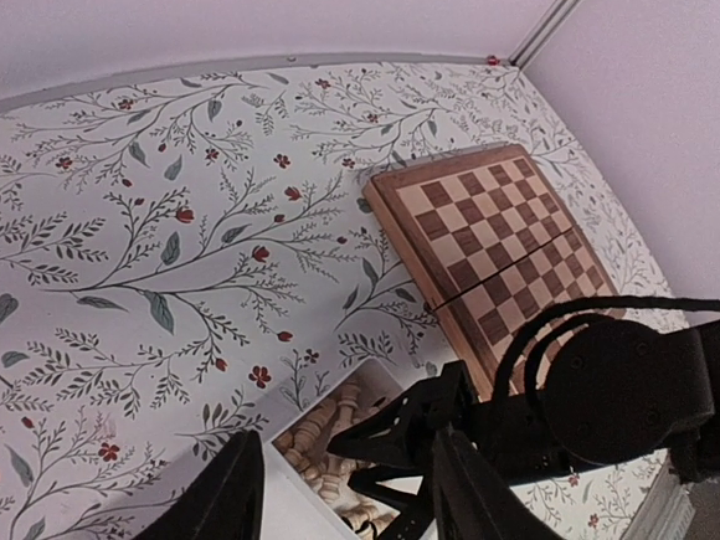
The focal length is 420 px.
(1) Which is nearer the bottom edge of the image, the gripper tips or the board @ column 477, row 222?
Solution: the gripper tips
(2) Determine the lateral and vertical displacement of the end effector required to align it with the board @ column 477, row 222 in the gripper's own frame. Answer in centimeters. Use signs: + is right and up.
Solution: (13.8, -9.1)
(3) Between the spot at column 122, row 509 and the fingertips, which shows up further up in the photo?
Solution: the fingertips
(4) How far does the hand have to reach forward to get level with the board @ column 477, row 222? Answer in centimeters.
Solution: 34.5
